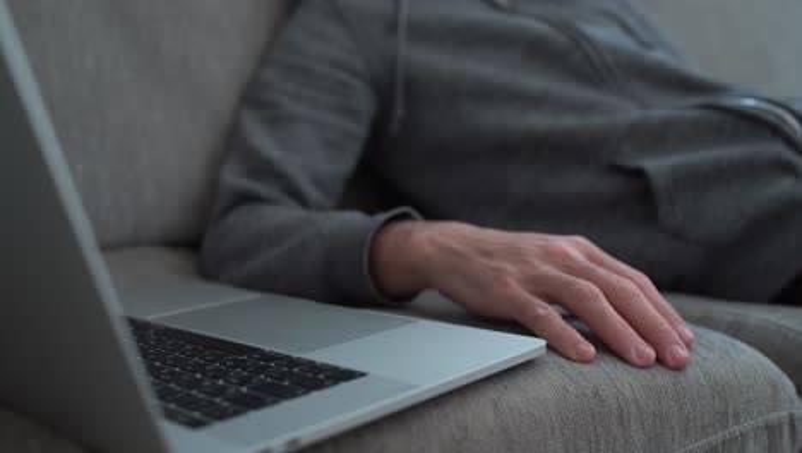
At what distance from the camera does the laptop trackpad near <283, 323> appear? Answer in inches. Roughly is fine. ~22in
